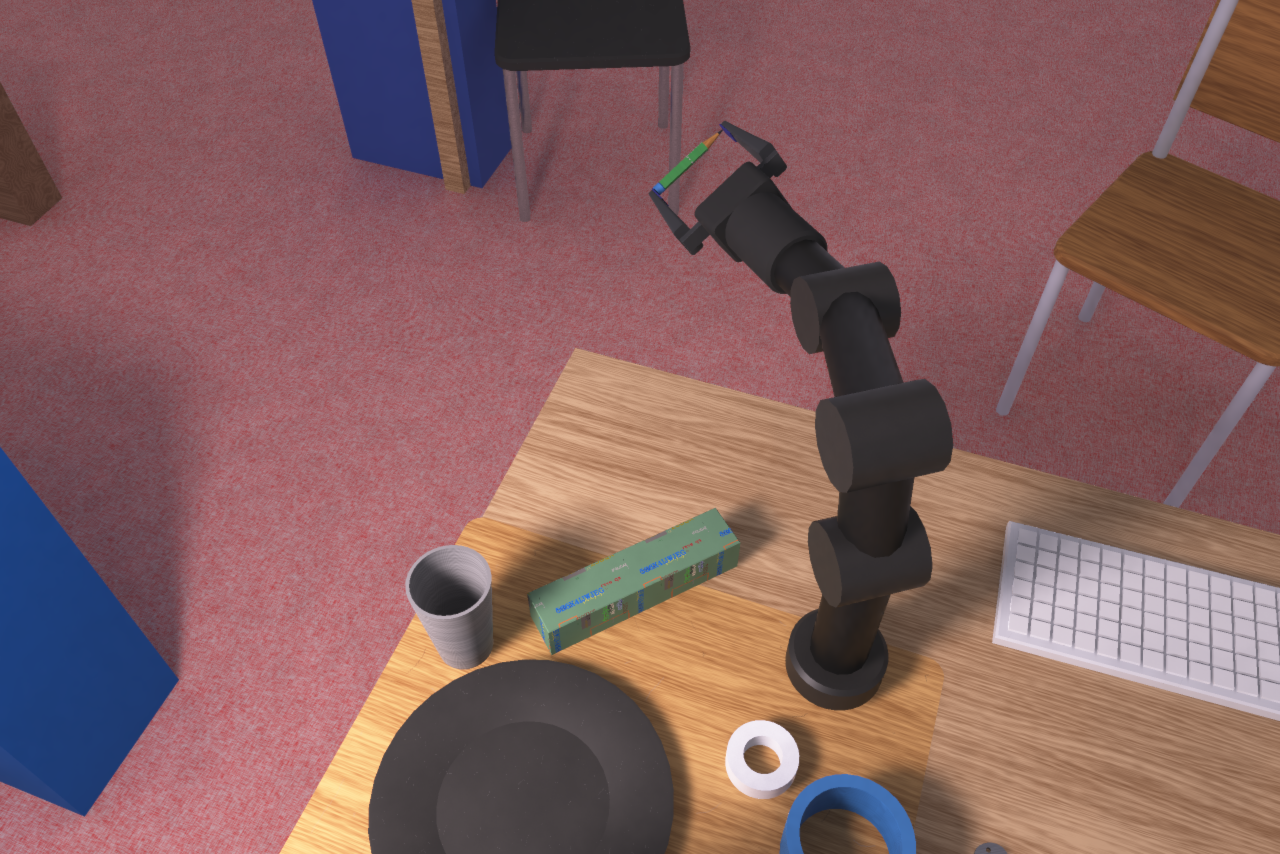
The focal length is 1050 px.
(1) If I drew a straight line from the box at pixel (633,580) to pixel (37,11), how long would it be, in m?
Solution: Somewhere around 3.40 m.
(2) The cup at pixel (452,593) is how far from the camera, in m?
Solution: Depth: 0.91 m.
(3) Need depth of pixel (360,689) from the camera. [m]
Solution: Around 1.87 m.
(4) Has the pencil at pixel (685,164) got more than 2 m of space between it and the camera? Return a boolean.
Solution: False
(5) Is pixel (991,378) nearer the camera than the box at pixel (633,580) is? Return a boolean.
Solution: False
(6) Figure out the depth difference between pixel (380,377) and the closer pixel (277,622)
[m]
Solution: 0.39 m.
